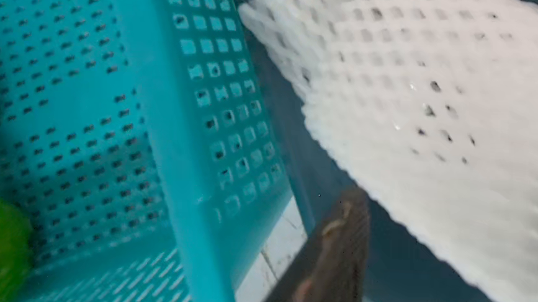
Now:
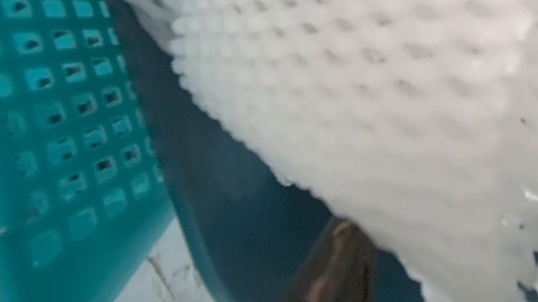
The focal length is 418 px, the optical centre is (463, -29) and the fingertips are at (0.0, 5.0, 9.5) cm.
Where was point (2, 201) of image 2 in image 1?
[201, 176]
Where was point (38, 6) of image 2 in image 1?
[199, 45]
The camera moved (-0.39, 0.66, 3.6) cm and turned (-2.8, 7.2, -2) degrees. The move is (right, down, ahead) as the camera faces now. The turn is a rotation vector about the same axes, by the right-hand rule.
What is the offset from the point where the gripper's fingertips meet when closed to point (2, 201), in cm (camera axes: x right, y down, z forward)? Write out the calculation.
In image 1: (201, 176)
Lens distortion: small
With the camera's turn undone = (201, 176) rotated by (2.8, -7.2, 2) degrees = (121, 158)
Parallax in x = 121 − 2 = 119 px
Pixels from centre = 121 − 463 = -342 px
Depth = (focal length × move right − pixels from centre × move ahead) ÷ parallax = (418 × (-0.39) − (-342) × 3.6) ÷ 119 = (-163.02 − (-1231.2)) ÷ 119 = 1068.18 ÷ 119 = 9.0 cm
Right of the camera ≈ -10.0 cm
Down from the camera ≈ 4.6 cm
From the fingertips = (right, down, depth) − fingertips = (-10.0, 4.6, 9.0) − (0.0, 5.0, 9.5) = (-10.0, -0.4, -0.5) cm
Between the fingers? no
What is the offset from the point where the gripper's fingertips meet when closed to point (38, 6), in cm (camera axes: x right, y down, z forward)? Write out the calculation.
In image 1: (199, 45)
Lens distortion: small
With the camera's turn undone = (199, 45) rotated by (2.8, -7.2, 2) degrees = (119, 19)
Parallax in x = 119 − 38 = 81 px
Pixels from centre = 119 − 463 = -344 px
Depth = (focal length × move right − pixels from centre × move ahead) ÷ parallax = (418 × (-0.39) − (-344) × 3.6) ÷ 81 = (-163.02 − (-1238.4)) ÷ 81 = 1075.38 ÷ 81 = 13.3 cm
Right of the camera = (x − centre x) × depth ÷ focal length = (38 − 463) × 13.3 ÷ 418 = -13.5 cm
Down from the camera = (y − centre y) × depth ÷ focal length = (6 − (-29)) × 13.3 ÷ 418 = 1.1 cm
From the fingertips = (right, down, depth) − fingertips = (-13.5, 1.1, 13.3) − (0.0, 5.0, 9.5) = (-13.5, -3.9, 3.8) cm
Between the fingers? no
